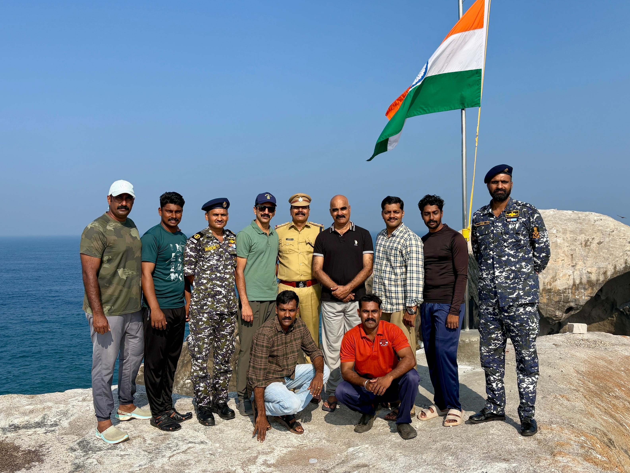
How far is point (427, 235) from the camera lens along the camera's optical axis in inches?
224

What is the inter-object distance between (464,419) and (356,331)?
5.17 ft

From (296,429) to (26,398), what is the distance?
4014 mm

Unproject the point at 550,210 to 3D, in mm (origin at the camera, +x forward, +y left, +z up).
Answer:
(13145, -6073, 658)

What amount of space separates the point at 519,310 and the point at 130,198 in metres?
4.06

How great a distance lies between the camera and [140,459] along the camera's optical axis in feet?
16.4

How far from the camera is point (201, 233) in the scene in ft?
18.6

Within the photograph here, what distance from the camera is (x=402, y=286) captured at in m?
5.76

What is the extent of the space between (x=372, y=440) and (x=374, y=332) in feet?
3.55

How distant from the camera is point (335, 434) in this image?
5503 mm

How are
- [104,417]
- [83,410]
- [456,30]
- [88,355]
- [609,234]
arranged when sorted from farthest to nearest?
[88,355], [609,234], [456,30], [83,410], [104,417]

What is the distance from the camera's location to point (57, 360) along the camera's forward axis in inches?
1147

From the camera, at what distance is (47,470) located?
16.0 feet

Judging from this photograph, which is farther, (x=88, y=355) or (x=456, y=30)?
(x=88, y=355)

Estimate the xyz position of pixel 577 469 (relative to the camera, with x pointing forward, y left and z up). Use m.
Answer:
(4.18, -2.12, -1.88)

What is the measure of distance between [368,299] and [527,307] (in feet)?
5.03

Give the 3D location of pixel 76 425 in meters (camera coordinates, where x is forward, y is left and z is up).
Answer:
(5.85, 2.76, -2.19)

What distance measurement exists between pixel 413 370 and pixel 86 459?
3.42m

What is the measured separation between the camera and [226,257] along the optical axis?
5.62 meters

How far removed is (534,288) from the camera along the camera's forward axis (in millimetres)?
4977

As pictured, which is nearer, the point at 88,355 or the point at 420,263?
the point at 420,263

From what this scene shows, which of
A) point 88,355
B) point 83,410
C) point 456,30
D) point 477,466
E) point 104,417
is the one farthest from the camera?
point 88,355

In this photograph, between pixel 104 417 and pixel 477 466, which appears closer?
pixel 477 466
